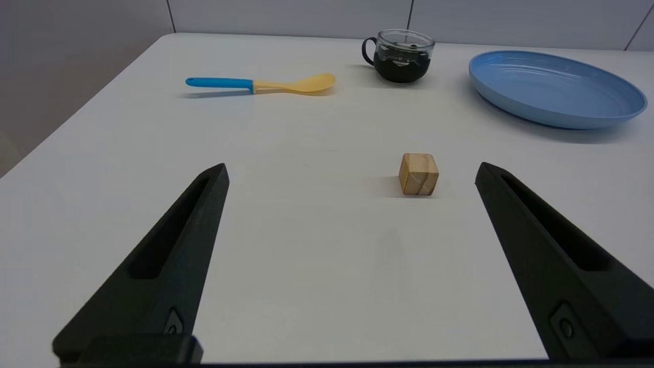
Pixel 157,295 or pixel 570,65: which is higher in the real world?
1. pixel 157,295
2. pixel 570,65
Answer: 1
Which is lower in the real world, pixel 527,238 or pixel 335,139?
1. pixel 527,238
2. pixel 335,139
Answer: 2
